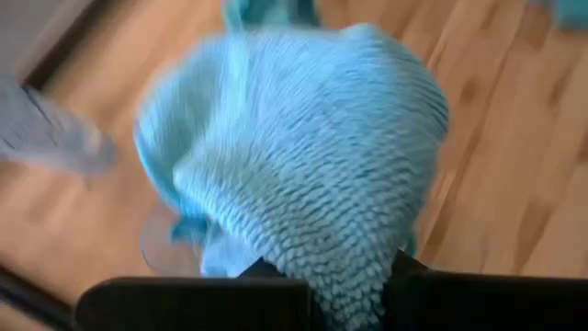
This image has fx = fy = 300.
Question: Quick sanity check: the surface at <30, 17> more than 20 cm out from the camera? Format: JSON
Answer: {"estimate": true}

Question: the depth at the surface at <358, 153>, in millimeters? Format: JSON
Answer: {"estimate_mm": 83}

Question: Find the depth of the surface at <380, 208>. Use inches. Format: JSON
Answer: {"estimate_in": 2.9}

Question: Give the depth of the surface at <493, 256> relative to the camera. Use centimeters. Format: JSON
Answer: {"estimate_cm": 35.0}

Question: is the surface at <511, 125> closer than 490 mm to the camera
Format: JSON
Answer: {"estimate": true}

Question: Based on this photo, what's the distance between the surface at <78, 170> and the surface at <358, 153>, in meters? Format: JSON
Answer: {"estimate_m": 0.340}

